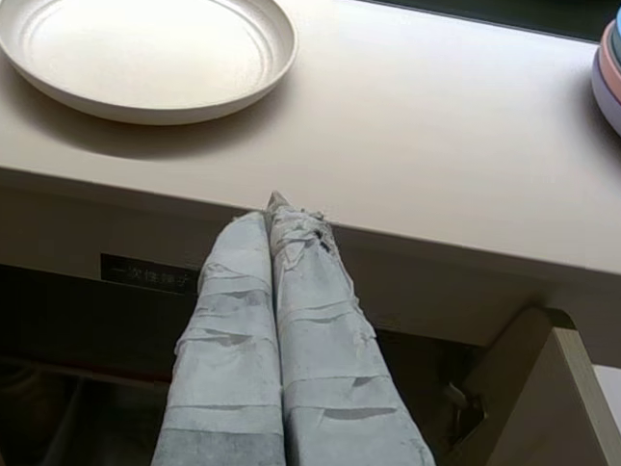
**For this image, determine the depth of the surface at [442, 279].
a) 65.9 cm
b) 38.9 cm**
b

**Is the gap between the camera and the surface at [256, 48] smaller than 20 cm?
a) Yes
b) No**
b

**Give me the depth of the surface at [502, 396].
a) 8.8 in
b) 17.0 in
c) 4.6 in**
b

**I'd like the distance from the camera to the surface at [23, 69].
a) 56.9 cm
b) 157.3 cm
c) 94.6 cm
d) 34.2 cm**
d

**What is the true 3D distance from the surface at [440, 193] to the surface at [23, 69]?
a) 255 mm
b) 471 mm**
a

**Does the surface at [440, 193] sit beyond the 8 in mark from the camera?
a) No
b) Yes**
b

